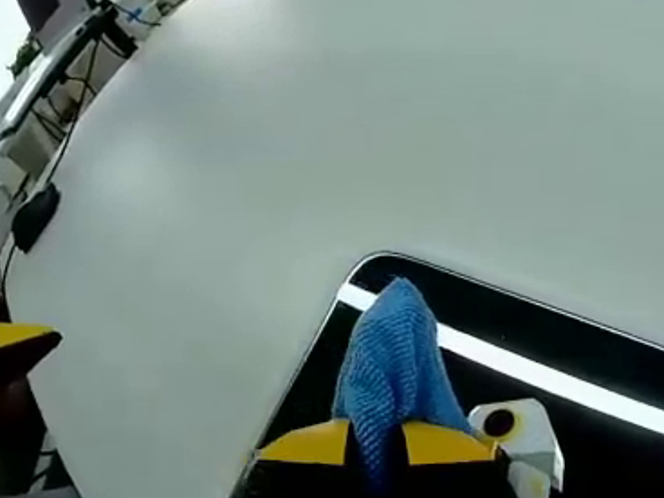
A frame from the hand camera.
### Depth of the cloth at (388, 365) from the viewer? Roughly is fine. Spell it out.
ten centimetres

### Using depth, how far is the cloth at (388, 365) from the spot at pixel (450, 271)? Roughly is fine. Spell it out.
six centimetres

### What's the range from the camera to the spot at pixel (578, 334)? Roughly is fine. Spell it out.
twelve centimetres

